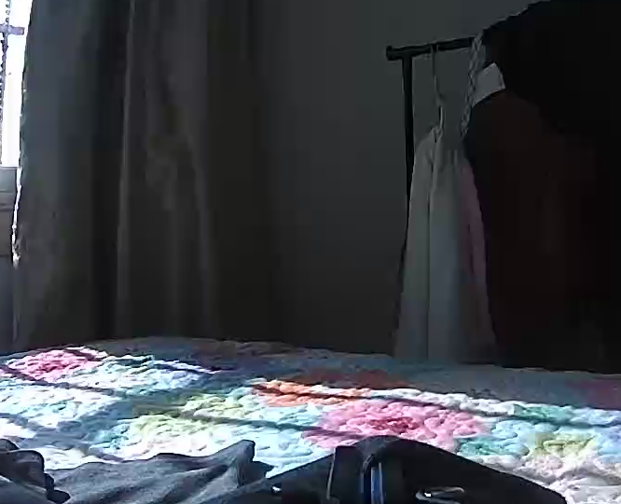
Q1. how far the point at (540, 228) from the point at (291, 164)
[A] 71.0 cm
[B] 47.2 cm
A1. [A]

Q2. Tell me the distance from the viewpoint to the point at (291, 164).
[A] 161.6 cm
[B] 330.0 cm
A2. [A]

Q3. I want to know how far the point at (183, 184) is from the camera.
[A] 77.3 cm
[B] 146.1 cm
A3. [B]

